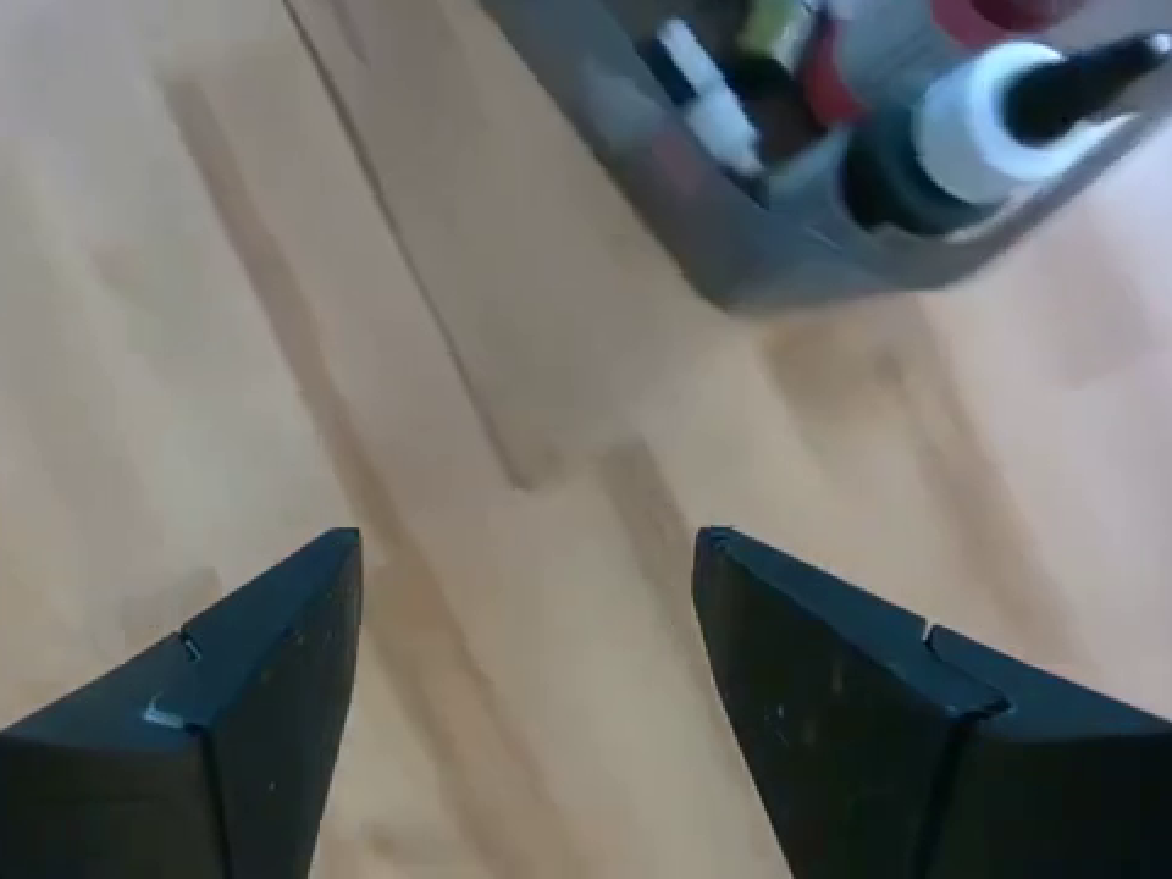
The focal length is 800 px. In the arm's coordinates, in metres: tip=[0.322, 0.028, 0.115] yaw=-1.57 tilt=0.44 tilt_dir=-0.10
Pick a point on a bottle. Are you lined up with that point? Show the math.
Bottle: pixel (999, 130)
Spot straight below the gripper: (488, 535)
Gap right in the image: about 0.092 m
Gap up in the image: about 0.082 m
Image right, in the arm's axes = (cos(yaw), sin(yaw)) = (cos(-1.57), sin(-1.57)) = (0.001, -1.000)
Image up, in the arm's axes = (-sin(yaw), cos(yaw)) = (1.000, 0.001)
Move = gap right * image right + gap up * image up = 0.092 * (0.001, -1.000) + 0.082 * (1.000, 0.001) = (0.082, -0.092) m
Target = tip + move = (0.322, 0.028) + (0.082, -0.092) = (0.404, -0.064) m
Distance to move = sqrt(0.082^2 + (-0.092)^2) = 0.123 m
Lined up (within 0.02 m)? 0.123 >= 0.02, so no
